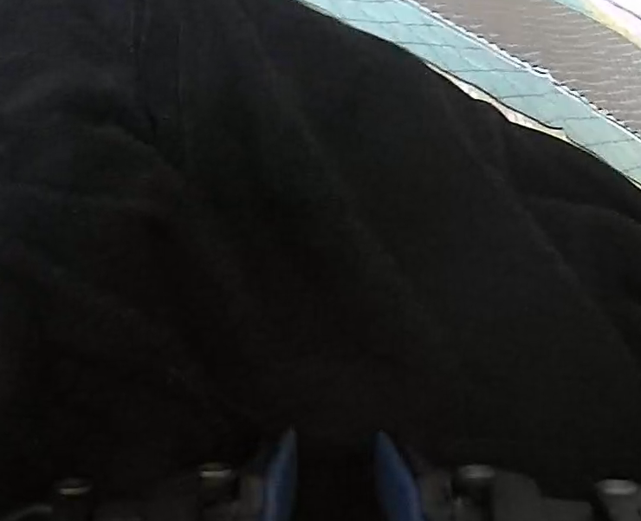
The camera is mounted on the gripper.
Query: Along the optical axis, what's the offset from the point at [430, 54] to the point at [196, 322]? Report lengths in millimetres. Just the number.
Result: -203
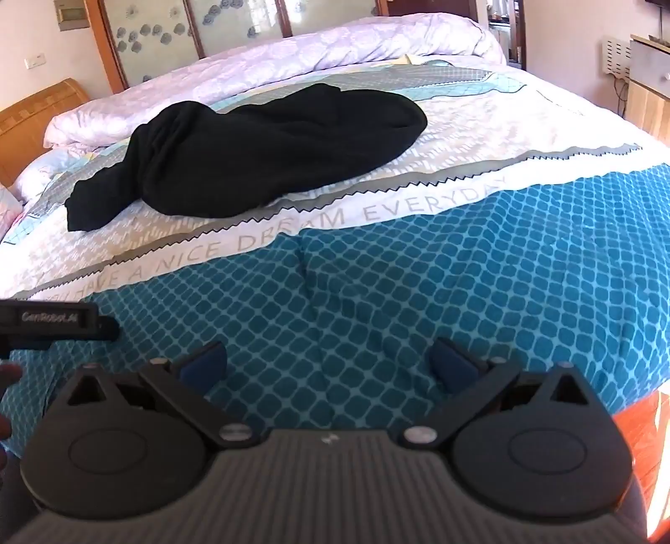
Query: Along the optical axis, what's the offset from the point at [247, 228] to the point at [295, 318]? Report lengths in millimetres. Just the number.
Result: -91
